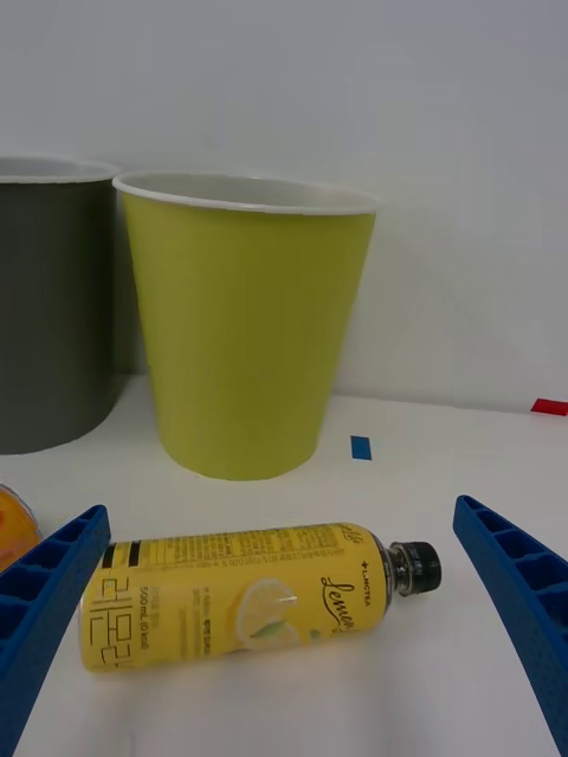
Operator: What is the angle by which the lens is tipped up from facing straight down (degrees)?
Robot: 63
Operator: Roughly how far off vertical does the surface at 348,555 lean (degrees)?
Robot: 71
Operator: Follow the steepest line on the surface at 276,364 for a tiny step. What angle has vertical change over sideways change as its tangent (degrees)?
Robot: 83
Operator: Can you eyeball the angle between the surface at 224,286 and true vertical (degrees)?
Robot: 8
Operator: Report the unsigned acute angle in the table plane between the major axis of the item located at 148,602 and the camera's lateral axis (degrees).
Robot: 12
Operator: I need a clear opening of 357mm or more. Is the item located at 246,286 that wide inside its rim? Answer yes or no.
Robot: no
